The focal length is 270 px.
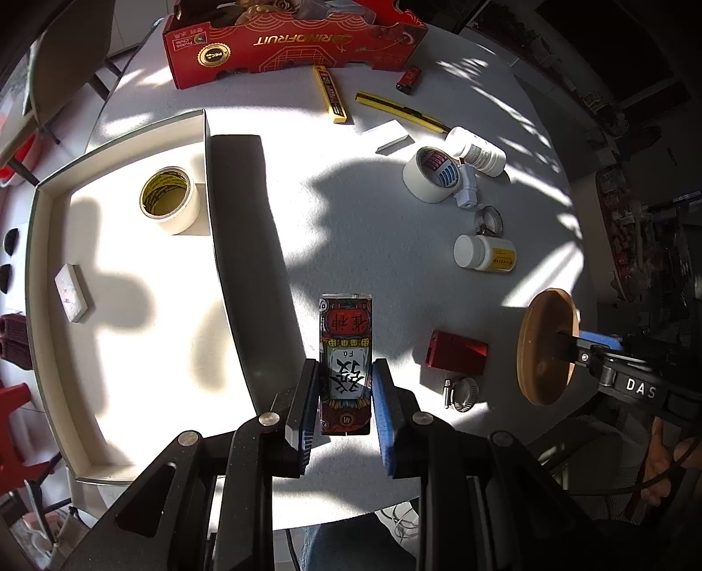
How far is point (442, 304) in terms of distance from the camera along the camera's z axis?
9.59 inches

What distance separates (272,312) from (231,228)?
7.6 cm

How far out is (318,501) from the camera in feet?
0.64

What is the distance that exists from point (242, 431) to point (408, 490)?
23.3 cm

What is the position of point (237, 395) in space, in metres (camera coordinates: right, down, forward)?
(-0.083, 0.074, 0.188)

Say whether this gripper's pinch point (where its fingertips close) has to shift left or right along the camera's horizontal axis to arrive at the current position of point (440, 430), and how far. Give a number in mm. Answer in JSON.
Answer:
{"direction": "right", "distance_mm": 30}

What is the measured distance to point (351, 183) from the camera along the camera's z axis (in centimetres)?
23.2

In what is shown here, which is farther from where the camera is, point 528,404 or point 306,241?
point 528,404

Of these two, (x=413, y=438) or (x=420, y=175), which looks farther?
(x=420, y=175)

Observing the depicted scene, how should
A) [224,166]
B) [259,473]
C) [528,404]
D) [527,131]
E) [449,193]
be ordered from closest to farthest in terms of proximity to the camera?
[259,473] < [224,166] < [449,193] < [528,404] < [527,131]

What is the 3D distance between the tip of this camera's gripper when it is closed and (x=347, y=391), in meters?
0.01

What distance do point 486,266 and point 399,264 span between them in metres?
0.09

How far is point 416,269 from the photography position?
0.24 metres

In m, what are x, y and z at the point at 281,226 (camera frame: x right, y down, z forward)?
(-0.051, -0.060, 0.212)

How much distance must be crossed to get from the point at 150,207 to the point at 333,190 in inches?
6.28

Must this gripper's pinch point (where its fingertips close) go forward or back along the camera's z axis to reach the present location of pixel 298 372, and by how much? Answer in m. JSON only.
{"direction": "forward", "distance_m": 0.074}

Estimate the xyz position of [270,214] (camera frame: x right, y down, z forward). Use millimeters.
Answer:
(-61, -70, 210)

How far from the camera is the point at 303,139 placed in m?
0.22

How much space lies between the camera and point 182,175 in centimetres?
16.2

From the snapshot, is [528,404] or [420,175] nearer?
[420,175]

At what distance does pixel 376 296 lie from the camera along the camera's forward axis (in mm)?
227

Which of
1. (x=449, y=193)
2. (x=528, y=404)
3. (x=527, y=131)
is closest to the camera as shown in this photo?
(x=449, y=193)

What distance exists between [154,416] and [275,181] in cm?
22.5

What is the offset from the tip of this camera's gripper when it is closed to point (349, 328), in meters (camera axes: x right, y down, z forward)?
(0.002, -0.022, -0.011)

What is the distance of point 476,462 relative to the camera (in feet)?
0.20

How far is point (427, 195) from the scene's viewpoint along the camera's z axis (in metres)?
0.24
